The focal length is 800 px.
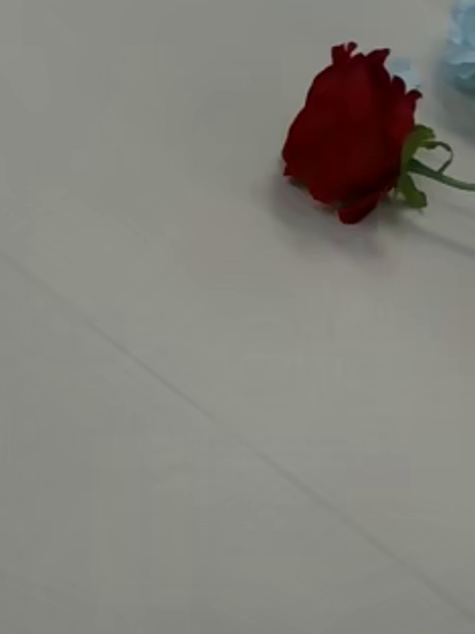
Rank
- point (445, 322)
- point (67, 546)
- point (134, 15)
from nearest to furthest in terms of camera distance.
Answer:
1. point (67, 546)
2. point (445, 322)
3. point (134, 15)

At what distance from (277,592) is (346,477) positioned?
60mm

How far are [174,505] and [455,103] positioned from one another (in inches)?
13.30

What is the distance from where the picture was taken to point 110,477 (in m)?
0.32

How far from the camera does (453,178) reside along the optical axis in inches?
18.60

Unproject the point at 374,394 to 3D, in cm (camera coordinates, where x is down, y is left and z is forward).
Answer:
(3.7, -6.5, 37.1)

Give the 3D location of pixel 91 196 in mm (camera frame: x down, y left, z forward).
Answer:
(-60, 72, 404)

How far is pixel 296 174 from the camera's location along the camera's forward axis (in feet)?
1.40

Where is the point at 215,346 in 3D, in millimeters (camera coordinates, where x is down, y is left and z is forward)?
(13, 10, 368)

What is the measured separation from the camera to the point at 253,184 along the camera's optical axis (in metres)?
0.43

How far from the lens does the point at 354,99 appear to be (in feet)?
1.30

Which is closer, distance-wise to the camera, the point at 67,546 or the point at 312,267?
the point at 67,546

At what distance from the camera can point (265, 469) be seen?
1.109 feet

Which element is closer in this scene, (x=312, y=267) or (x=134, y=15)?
(x=312, y=267)

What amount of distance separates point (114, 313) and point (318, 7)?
30.1 centimetres

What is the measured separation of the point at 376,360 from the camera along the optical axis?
383 mm

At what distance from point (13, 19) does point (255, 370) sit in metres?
0.26

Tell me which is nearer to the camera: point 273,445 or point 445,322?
point 273,445

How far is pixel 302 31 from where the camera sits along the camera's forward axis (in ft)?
1.72

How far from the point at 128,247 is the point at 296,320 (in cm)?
8.9

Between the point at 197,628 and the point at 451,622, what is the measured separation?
104mm

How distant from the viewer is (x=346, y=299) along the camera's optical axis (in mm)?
401

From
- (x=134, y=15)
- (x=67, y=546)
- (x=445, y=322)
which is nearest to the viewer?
(x=67, y=546)
